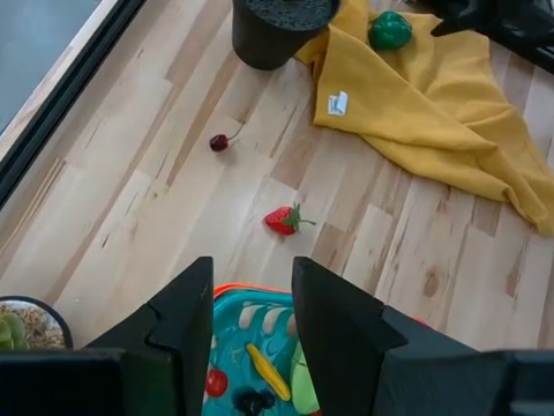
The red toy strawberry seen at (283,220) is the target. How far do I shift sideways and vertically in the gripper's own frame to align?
5.2 cm to the right, 9.2 cm down
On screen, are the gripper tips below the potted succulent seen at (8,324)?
no
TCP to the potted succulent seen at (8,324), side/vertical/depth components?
18.1 cm to the left, 12.8 cm down, 14.7 cm forward
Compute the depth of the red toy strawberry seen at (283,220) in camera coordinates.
40.5 cm
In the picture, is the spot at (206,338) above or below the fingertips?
below
